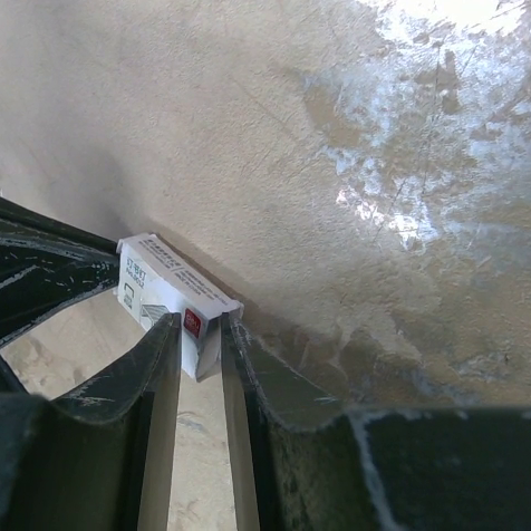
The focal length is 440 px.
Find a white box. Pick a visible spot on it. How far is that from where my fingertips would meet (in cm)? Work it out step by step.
Where the fingertips would meet: at (198, 323), depth ~ 14.9 cm
White box: at (157, 285), depth ~ 16.3 cm
Forward = object depth - fingertip depth = 16.3 - 14.9 = 1.4 cm
Right of the fingertips ~ -1.5 cm
Down from the fingertips ~ -1.2 cm
Distance = sqrt(forward**2 + right**2 + down**2) = sqrt(1.4**2 + (-1.5)**2 + (-1.2)**2) = 2.4 cm
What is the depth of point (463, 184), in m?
0.10
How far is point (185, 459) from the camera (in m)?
0.21
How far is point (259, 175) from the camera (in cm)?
14.3
